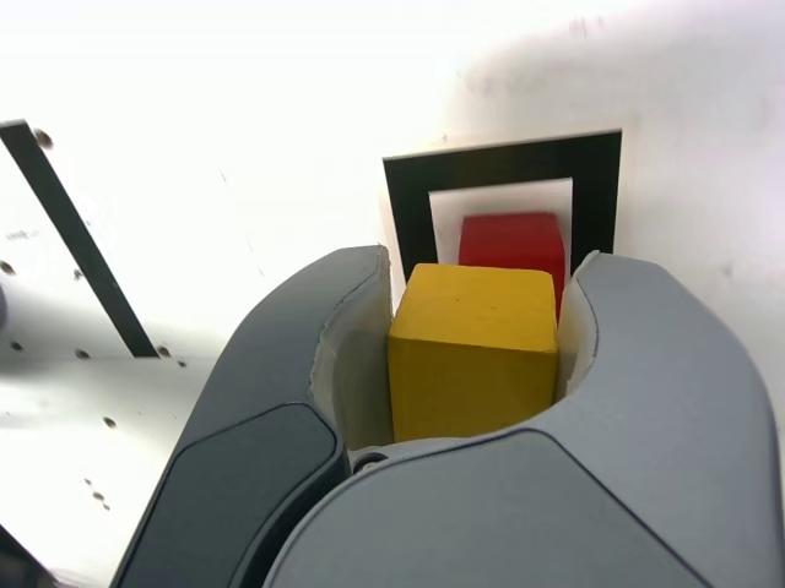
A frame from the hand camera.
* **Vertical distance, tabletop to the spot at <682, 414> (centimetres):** 15.6
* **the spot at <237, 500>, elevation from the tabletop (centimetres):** 17.2
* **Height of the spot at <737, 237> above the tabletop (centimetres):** 0.0
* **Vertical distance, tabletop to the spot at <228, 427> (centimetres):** 16.1
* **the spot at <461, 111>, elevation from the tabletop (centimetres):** 0.0
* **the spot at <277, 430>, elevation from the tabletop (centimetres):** 16.1
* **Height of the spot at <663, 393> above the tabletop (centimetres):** 15.2
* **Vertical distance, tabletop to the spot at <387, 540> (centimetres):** 17.7
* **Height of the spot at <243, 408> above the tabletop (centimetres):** 15.7
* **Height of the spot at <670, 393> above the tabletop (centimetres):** 15.2
